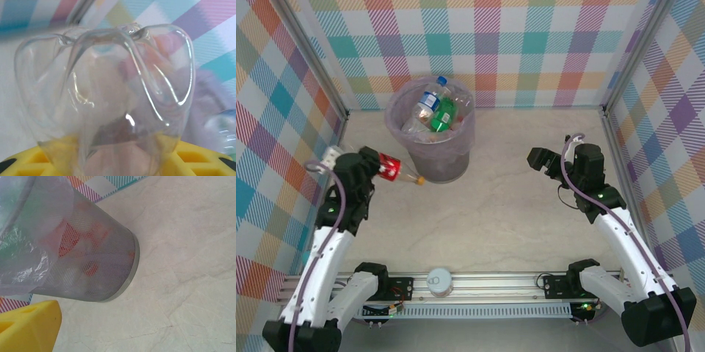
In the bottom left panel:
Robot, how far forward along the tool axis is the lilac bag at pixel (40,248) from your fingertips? 162 mm
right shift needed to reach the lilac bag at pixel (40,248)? no
